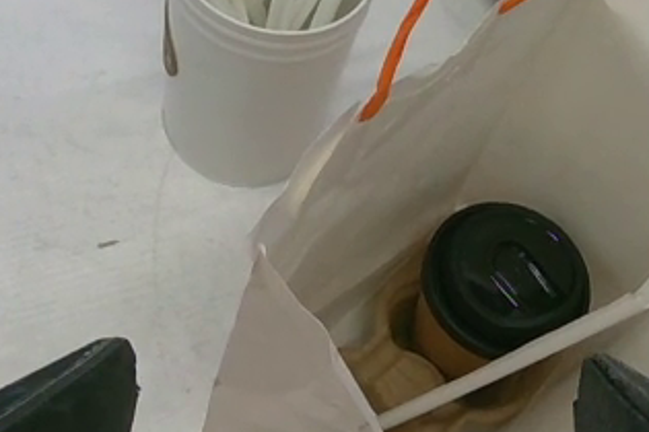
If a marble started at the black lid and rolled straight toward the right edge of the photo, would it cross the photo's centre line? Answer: No.
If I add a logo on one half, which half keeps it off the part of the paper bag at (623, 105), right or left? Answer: Left.
